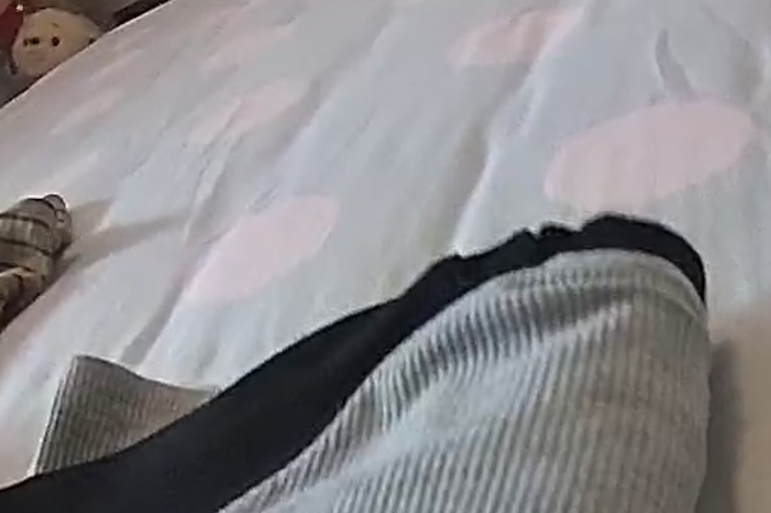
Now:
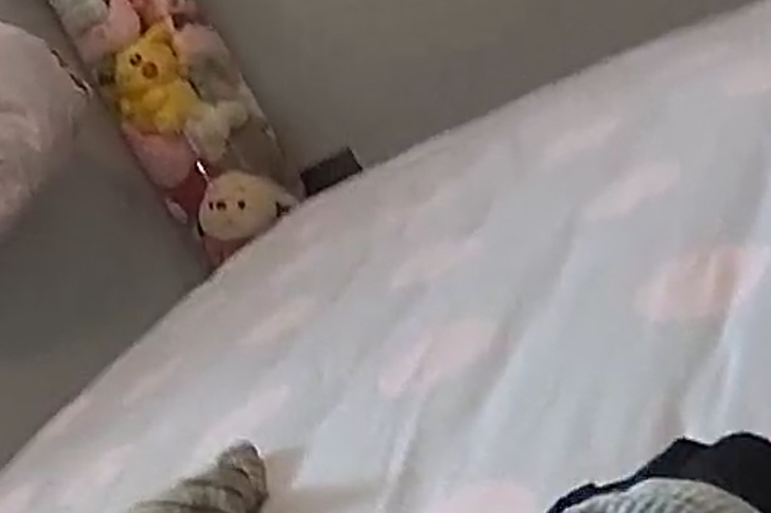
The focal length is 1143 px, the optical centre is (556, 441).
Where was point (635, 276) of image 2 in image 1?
[446, 39]
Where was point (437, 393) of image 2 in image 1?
[246, 140]
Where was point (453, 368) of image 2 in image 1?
[262, 120]
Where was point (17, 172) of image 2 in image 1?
out of view
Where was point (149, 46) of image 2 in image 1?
out of view
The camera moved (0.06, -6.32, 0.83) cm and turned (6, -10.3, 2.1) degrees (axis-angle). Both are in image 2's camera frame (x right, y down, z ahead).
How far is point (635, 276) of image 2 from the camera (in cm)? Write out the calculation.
Same point in image 1: (446, 39)
Lens distortion: too large to triangulate
Estimated depth ~ 56.7 cm
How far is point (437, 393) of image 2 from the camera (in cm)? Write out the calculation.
Same point in image 1: (246, 140)
Lens distortion: too large to triangulate
Estimated depth ~ 55.3 cm
